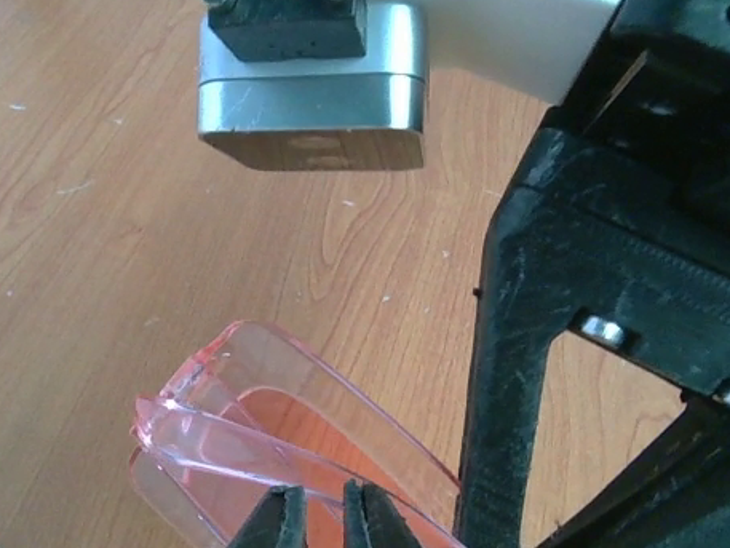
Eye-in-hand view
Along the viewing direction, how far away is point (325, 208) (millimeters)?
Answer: 388
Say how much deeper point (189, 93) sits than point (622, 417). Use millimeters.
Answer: 142
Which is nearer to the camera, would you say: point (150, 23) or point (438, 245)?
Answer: point (438, 245)
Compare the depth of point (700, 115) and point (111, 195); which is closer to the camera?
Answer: point (700, 115)
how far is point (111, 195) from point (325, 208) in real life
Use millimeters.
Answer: 136
